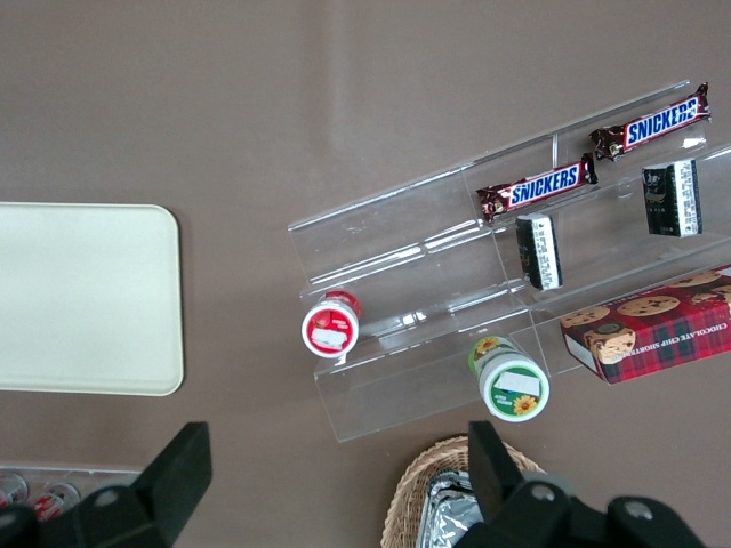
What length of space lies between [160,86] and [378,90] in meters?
0.273

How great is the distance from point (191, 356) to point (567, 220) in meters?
0.517

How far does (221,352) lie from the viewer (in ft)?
1.991

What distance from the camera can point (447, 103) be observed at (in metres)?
0.549

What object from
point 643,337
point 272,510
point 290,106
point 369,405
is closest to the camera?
point 643,337

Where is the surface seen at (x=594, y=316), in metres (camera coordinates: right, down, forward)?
(0.204, 0.042, 0.418)

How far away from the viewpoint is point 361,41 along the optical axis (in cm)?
54.4

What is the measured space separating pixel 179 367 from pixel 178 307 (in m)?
0.081

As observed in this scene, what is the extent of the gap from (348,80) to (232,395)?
0.436 metres

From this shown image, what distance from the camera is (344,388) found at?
52.2cm

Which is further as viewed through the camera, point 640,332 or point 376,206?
point 376,206

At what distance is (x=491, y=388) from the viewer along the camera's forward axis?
1.160 ft

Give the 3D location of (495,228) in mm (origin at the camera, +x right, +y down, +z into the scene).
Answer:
(150, -51, 554)

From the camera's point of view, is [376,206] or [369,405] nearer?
[369,405]

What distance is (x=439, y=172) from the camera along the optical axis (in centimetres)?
55.7

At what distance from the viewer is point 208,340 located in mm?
606

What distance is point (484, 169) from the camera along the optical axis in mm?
553

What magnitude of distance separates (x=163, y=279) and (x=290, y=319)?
17.6 centimetres

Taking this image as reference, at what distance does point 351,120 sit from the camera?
55.7cm

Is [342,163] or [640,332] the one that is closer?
[640,332]

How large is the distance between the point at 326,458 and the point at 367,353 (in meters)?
0.193

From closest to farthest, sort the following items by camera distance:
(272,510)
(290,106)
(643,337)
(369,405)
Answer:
(643,337) < (369,405) < (290,106) < (272,510)

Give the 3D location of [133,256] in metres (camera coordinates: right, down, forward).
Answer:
(-0.315, -0.019, 0.599)
